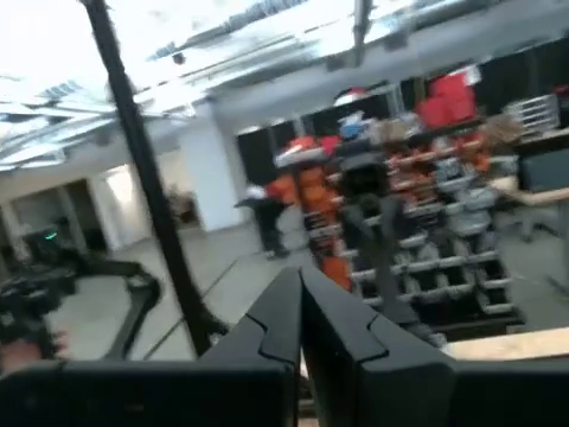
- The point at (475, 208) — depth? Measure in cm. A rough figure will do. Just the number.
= 209
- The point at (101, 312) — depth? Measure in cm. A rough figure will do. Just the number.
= 418
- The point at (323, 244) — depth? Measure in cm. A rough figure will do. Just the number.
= 279
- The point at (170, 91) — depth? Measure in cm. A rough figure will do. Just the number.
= 493
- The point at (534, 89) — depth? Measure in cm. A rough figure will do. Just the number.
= 437
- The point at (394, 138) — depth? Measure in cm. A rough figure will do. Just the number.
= 212
